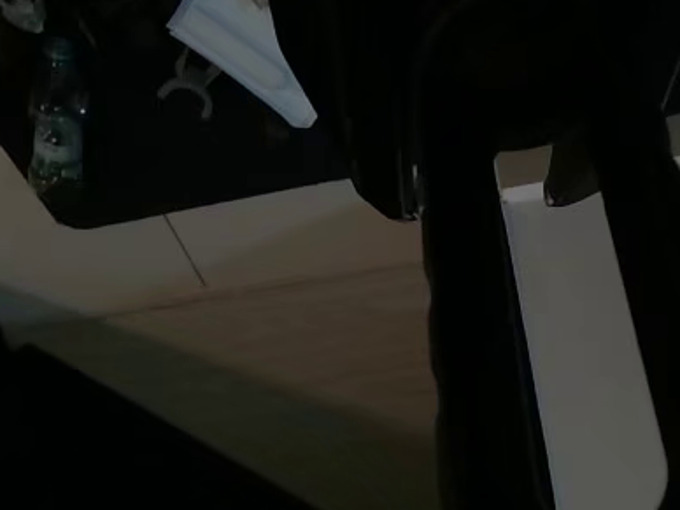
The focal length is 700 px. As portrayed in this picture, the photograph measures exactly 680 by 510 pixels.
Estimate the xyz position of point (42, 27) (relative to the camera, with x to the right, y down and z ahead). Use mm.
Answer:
(-301, -232, 755)

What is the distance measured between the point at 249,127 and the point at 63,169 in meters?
0.221

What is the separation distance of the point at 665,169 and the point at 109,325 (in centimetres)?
106.1

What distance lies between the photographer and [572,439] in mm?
562

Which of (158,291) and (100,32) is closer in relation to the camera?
(100,32)

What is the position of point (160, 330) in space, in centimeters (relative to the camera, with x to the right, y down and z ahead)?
(-26.3, 11.3, 105.1)

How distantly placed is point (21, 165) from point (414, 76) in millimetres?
892

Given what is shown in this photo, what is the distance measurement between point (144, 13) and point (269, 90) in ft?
0.459

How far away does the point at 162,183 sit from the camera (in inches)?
34.47

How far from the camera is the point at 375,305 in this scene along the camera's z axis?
39.43 inches

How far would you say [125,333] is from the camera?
3.477ft

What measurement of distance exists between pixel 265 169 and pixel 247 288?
0.206 metres

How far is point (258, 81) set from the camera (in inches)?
29.93

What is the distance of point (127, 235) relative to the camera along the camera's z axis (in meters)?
0.938

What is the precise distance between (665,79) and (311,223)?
0.848 meters

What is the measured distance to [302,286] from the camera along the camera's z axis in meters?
0.983

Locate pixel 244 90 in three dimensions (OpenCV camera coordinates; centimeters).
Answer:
(-10.3, -18.1, 79.1)

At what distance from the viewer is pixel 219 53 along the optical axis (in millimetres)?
744

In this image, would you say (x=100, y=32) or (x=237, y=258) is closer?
(x=100, y=32)

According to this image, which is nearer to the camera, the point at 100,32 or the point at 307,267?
the point at 100,32

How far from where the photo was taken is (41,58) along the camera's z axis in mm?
775
